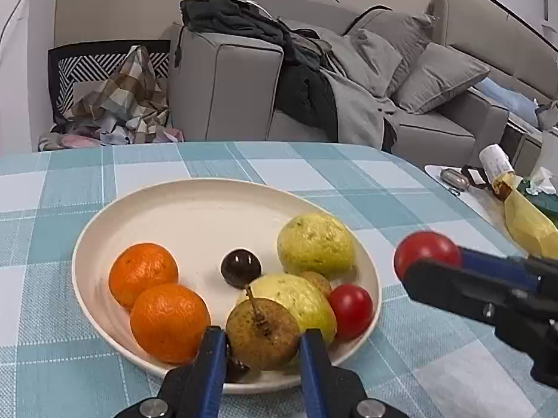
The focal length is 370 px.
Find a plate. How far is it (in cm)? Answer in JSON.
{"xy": [200, 220], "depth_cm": 35.3}
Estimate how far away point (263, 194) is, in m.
0.380
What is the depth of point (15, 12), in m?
0.874
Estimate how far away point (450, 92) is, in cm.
164.1
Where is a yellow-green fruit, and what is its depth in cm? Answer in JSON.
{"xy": [313, 241], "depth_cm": 28.3}
